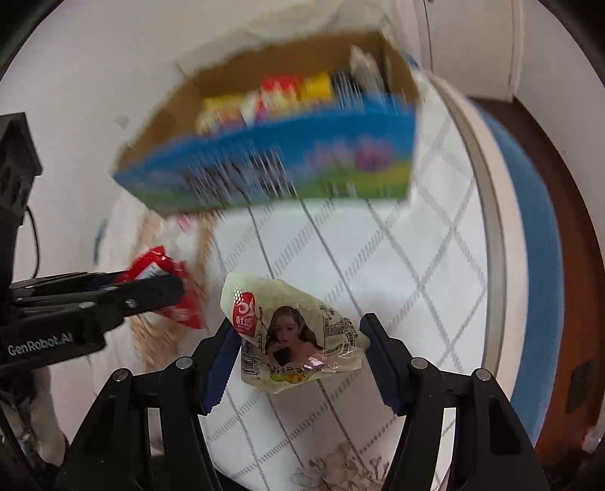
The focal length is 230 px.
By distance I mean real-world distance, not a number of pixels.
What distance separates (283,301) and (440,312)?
0.126m

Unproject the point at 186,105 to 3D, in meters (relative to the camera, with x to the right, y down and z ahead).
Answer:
(-0.179, -0.235, 0.279)

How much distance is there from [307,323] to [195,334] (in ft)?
0.589

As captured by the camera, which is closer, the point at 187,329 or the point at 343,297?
the point at 343,297

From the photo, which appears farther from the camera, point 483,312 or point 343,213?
point 343,213

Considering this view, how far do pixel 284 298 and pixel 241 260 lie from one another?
0.452 ft

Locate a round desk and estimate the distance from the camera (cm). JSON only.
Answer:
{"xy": [435, 272], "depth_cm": 16.1}

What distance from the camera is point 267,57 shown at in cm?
25.7

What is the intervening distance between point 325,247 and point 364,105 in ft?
0.386

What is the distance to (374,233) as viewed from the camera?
0.187 m

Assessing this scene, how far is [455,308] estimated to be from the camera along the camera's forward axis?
0.147 metres

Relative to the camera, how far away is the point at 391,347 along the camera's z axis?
85 mm

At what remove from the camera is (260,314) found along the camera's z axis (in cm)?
9.8

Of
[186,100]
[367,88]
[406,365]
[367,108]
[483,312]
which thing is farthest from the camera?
[186,100]

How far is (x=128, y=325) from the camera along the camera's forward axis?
0.884ft

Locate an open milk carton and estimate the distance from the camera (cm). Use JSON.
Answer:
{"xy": [287, 165], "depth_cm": 17.3}

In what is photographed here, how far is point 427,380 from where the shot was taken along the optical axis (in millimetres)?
61

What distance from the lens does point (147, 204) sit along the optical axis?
25.1 cm

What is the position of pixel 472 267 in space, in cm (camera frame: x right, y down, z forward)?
(13.8, 1.0, 15.1)
